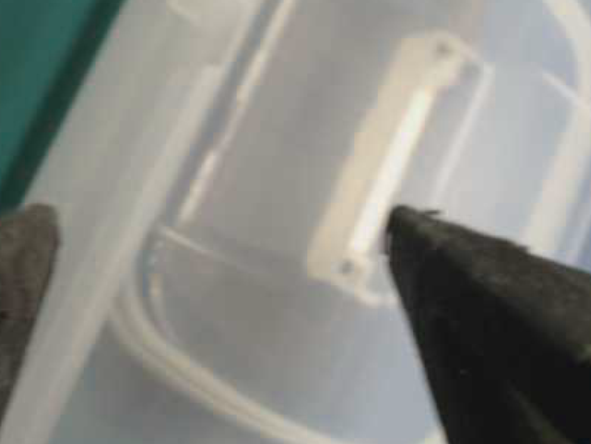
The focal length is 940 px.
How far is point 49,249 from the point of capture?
0.515 ft

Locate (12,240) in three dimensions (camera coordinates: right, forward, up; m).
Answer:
(-0.043, 0.139, -0.003)

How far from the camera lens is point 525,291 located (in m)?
0.117

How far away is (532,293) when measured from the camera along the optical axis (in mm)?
116

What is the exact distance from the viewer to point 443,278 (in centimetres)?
14.0

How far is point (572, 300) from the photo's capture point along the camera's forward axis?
0.113 metres

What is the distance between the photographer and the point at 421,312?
0.501 ft

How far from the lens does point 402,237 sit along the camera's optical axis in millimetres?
161

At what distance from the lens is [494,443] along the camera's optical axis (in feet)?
0.431

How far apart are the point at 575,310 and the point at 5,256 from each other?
0.078 metres

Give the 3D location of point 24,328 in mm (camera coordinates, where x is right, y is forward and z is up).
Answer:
(-43, 146, -17)

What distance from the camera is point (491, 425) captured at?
13.3 centimetres

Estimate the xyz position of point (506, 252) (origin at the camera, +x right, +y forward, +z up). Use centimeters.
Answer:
(3.0, 13.5, -0.4)

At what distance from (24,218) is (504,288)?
77 millimetres
